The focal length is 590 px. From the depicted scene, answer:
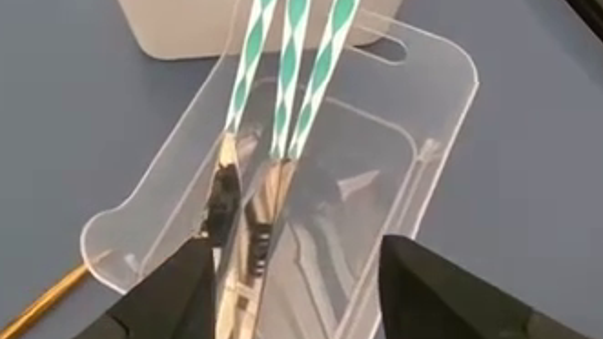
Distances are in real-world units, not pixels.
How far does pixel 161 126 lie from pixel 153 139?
10 millimetres

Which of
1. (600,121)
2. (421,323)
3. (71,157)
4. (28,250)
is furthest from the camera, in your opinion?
(600,121)

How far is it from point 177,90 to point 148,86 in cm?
2.0

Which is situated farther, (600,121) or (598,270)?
(600,121)

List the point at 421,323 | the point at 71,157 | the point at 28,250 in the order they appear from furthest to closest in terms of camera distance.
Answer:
the point at 71,157 → the point at 28,250 → the point at 421,323

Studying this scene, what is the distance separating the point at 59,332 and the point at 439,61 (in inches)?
10.27

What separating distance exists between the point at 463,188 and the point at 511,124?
59 mm

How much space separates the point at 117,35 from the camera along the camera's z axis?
413 mm

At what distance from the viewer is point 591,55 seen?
43.0 centimetres

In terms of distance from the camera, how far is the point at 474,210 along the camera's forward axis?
1.215 ft

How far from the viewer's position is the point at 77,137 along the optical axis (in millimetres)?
374

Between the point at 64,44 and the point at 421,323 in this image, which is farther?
the point at 64,44

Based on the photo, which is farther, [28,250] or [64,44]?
[64,44]

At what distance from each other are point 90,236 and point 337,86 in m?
0.185

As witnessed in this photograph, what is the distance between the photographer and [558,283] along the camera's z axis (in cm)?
35.3

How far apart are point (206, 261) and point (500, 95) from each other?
0.354m

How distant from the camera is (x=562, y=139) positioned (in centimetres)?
39.7

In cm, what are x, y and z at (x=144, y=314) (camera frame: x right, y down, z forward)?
(-2.0, 1.8, 7.3)

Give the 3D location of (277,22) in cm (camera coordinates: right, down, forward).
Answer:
(-1.4, -8.1, 32.8)

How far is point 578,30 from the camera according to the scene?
17.31 inches

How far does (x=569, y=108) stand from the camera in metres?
0.408

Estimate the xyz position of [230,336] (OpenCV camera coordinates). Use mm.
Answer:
(-40, 92, 323)

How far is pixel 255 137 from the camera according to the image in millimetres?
337
